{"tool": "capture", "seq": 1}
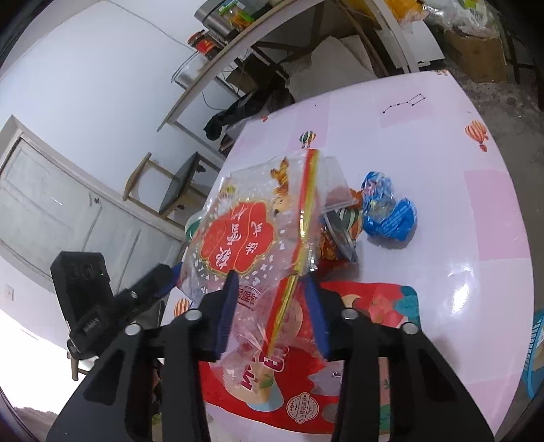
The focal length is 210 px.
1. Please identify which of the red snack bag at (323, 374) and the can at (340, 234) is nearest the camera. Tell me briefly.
Looks like the red snack bag.
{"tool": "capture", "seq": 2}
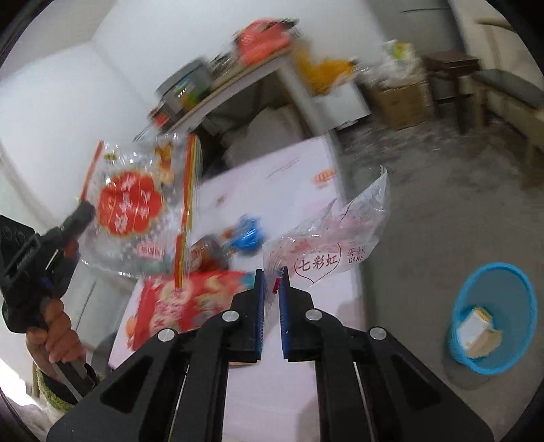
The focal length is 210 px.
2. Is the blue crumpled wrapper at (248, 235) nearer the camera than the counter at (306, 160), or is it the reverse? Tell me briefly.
Should be the blue crumpled wrapper.
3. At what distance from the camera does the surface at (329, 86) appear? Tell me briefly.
125.9 cm from the camera.
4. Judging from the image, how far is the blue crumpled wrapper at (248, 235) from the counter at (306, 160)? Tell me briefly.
Somewhere around 22.7 cm.
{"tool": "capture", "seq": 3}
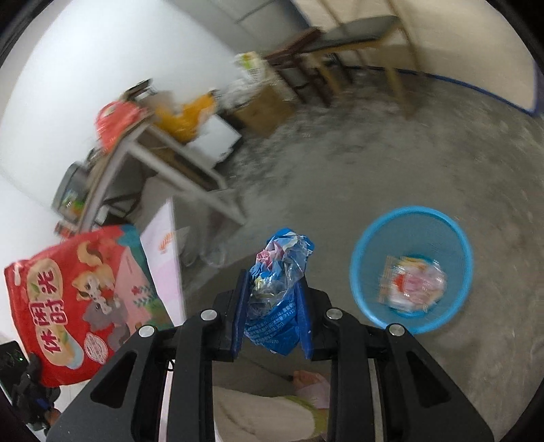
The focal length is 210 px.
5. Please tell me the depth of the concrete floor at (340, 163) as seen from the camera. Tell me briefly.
82.2 cm from the camera.
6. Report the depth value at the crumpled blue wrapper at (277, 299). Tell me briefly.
I'd say 10.0 cm.
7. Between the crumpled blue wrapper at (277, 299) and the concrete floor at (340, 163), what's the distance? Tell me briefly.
Roughly 83.5 cm in a straight line.
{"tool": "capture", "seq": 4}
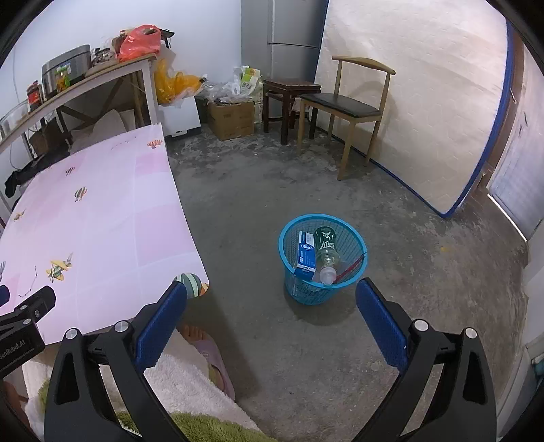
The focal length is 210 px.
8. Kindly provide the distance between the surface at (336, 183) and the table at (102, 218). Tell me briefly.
Just about 110.4 cm.
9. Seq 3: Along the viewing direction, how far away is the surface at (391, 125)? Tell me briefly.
I'd say 71.4 cm.
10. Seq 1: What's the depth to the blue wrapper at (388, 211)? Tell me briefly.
16.4 cm.
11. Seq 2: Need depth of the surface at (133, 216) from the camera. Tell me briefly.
It's about 16.8 cm away.
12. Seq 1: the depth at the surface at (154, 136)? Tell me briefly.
It's 134.9 cm away.
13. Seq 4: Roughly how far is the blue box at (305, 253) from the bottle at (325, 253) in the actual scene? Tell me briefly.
Looks like 5.4 cm.
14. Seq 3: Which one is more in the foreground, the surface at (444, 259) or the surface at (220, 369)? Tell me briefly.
The surface at (444, 259) is nearer.
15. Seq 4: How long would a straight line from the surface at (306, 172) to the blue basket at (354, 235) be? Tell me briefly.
That's roughly 67.4 cm.
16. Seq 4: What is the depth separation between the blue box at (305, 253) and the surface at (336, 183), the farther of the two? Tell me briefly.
Something like 60.6 cm.
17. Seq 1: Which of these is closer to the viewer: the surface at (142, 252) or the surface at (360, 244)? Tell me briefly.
That would be the surface at (360, 244).
